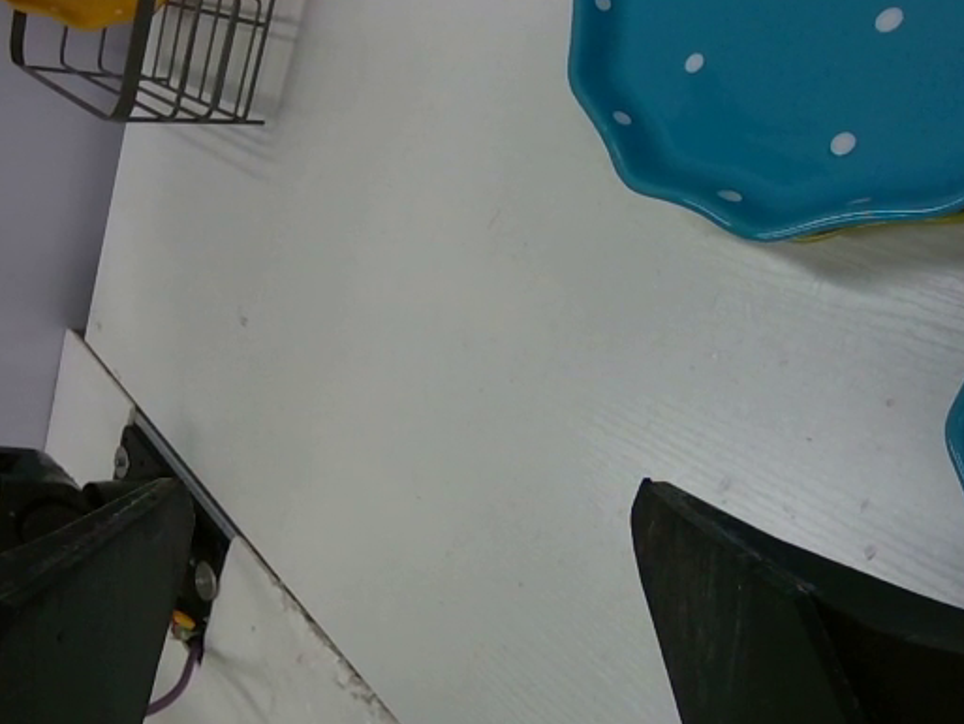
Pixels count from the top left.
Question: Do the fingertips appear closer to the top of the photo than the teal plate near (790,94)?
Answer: no

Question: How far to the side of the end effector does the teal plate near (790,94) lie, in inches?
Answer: right by 4.9

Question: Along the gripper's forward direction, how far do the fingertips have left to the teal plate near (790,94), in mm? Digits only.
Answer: 147

